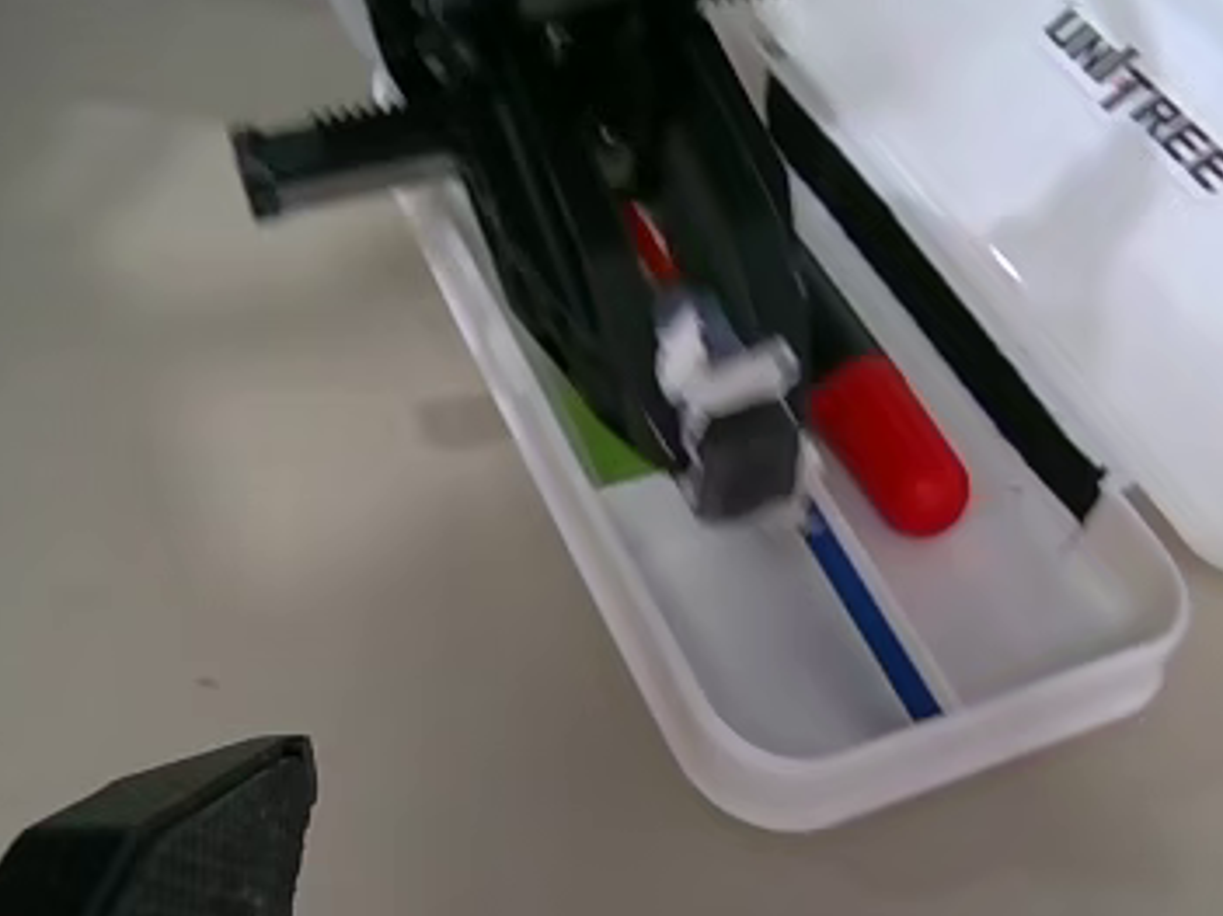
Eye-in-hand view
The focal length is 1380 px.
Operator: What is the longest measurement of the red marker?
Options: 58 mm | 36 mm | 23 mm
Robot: 36 mm
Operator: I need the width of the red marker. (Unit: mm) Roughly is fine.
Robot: 18 mm
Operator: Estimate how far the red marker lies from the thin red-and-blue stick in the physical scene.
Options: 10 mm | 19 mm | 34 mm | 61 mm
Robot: 34 mm
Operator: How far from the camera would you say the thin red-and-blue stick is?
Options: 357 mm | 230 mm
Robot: 230 mm
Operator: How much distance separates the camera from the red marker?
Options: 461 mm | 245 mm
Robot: 245 mm
